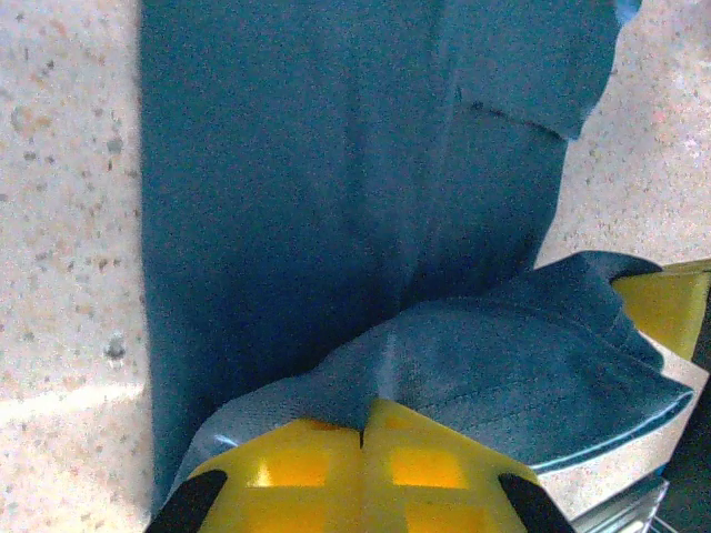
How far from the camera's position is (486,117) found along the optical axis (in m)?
0.204

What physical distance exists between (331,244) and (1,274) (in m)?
0.111

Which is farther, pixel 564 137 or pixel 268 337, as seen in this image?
pixel 564 137

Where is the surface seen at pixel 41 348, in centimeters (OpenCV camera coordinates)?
(-10.4, 2.7, 14.2)

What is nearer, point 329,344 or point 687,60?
point 329,344

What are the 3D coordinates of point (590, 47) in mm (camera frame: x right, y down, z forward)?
(122, -113, 222)

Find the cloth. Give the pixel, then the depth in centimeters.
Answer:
[444, 355], 14.1 centimeters

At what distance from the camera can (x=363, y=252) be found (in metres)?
0.192

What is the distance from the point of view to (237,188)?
156 mm

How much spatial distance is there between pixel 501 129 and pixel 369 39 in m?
0.085

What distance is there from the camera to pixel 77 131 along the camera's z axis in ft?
0.416

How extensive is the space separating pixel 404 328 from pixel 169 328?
0.087 meters

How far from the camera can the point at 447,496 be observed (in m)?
0.057

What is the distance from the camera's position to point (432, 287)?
0.222 metres

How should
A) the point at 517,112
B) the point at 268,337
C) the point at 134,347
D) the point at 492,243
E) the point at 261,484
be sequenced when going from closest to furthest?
the point at 261,484 < the point at 134,347 < the point at 268,337 < the point at 517,112 < the point at 492,243

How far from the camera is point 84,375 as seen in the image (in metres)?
0.152

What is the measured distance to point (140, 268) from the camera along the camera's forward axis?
149 millimetres

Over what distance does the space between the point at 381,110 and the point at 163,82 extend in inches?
3.23
